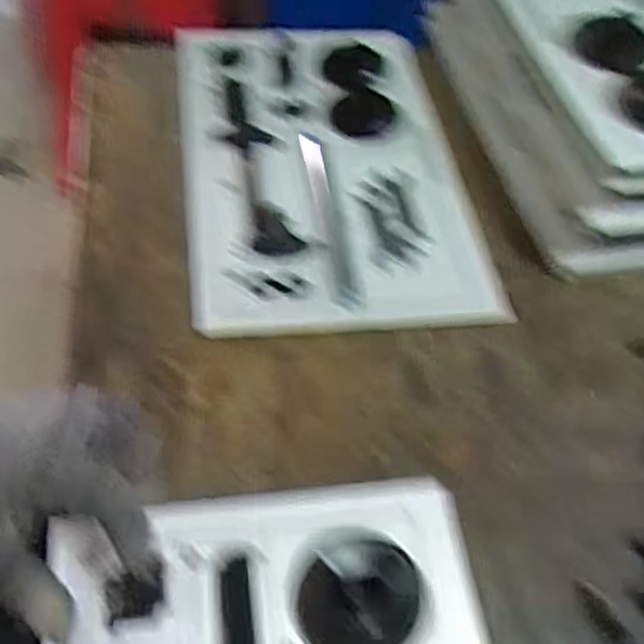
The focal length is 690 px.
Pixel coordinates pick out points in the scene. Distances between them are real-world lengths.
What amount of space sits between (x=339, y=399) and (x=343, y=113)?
0.991ft

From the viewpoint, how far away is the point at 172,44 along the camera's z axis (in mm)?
651

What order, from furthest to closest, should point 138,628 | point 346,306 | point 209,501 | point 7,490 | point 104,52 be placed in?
1. point 104,52
2. point 346,306
3. point 209,501
4. point 138,628
5. point 7,490

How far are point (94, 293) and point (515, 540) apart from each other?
0.321 metres

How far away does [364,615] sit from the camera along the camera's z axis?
372mm

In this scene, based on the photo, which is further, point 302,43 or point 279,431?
point 302,43

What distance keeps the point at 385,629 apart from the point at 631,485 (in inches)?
7.38

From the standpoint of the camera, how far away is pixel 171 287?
19.01 inches

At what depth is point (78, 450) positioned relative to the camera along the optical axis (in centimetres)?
30.8

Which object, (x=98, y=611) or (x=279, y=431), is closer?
(x=98, y=611)

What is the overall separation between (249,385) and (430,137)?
0.288 m

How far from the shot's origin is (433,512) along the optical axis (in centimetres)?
40.5

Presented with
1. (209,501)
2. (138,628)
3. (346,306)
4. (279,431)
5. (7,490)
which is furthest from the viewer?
(346,306)

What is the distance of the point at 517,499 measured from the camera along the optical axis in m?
0.429

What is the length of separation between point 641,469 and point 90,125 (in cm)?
48.6

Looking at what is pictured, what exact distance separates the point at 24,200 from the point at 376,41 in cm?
93.9

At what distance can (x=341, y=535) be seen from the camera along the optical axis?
39.1 centimetres

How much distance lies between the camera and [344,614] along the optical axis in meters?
0.371

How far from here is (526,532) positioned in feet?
1.365

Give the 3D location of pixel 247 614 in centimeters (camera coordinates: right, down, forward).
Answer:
(-3.9, 15.4, 36.1)

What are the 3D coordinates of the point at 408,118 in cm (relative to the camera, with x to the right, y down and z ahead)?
(7.7, -17.9, 60.4)

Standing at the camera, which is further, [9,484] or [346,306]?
[346,306]

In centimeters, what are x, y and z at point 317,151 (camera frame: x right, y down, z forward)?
(-0.4, -14.1, 57.0)
